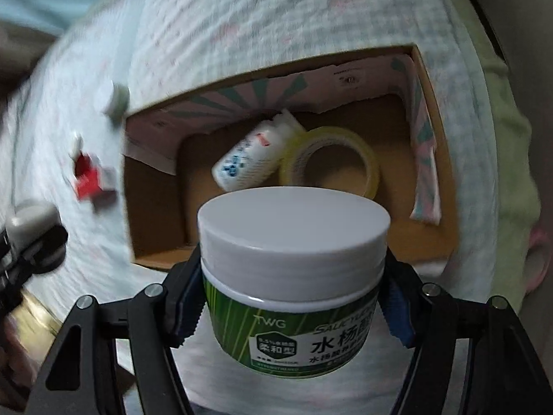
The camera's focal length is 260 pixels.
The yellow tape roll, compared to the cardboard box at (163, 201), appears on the right side in the image.
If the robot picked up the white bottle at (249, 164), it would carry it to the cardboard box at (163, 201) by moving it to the left in the frame.
